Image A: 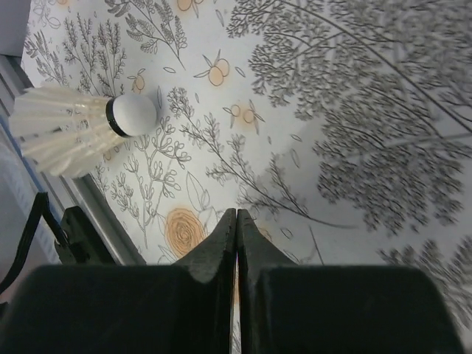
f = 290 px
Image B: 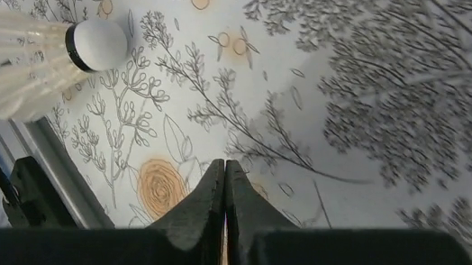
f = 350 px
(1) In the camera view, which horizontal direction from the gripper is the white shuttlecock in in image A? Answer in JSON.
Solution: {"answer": "left"}
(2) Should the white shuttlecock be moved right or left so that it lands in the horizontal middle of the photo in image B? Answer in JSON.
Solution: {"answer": "right"}
